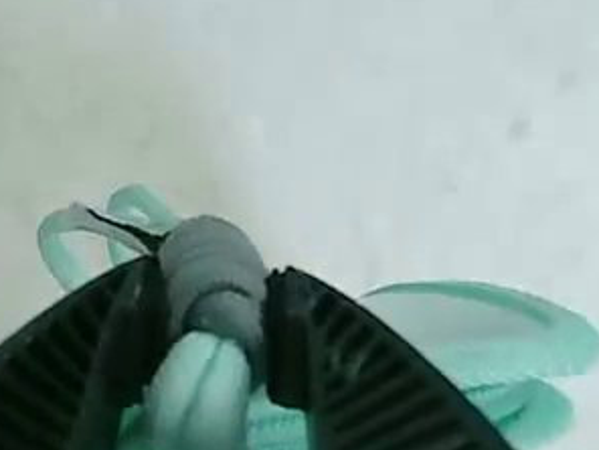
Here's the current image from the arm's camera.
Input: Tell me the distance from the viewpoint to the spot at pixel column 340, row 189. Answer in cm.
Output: 36.0cm
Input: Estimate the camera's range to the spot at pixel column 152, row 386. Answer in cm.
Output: 12.4cm
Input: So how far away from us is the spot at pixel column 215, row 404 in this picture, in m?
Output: 0.122m
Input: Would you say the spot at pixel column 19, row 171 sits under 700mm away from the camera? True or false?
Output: True
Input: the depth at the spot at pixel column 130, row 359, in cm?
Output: 12.1cm
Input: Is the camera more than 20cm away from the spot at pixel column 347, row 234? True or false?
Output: True
